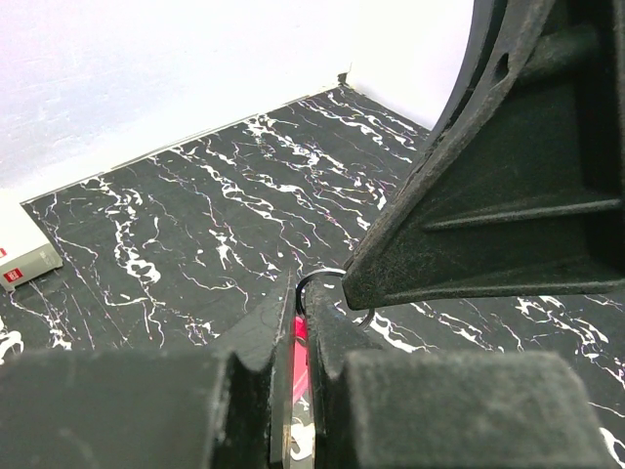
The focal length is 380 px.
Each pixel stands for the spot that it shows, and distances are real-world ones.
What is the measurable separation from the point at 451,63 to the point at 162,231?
0.556m

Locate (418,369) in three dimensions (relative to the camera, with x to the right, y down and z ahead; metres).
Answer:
(0.010, 0.011, 0.033)

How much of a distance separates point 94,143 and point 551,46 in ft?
1.787

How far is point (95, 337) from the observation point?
1.140 ft

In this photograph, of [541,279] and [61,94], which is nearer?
[541,279]

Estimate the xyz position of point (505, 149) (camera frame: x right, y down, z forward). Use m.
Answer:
(0.055, -0.024, 0.105)

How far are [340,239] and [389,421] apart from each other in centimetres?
44.1

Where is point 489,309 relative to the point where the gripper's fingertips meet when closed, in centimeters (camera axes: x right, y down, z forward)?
(20.5, 6.1, 27.1)

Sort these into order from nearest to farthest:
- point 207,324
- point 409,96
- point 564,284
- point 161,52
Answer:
point 564,284
point 207,324
point 161,52
point 409,96

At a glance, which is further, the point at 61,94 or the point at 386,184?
the point at 386,184

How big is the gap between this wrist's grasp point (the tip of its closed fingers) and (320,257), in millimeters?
298

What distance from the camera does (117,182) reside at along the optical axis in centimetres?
49.9

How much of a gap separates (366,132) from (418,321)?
1.224 feet

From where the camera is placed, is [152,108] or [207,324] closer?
[207,324]

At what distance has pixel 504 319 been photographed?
413 mm

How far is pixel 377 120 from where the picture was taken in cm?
69.0

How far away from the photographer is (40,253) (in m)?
0.374

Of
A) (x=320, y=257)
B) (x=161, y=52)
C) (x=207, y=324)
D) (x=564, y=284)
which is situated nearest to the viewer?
(x=564, y=284)

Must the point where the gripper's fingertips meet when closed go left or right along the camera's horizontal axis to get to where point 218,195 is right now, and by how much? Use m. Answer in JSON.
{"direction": "left", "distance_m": 0.112}

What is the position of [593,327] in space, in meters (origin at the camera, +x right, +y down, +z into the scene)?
(0.318, 0.100, 0.418)

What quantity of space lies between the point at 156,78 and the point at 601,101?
21.54 inches

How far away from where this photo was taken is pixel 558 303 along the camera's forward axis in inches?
17.23

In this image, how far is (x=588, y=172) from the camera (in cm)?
10.4

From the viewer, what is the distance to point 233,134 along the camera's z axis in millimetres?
607

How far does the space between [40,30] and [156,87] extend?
5.81 inches

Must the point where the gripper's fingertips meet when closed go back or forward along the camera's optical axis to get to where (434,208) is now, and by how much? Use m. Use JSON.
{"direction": "back", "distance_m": 0.036}

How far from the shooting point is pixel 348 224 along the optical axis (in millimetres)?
492
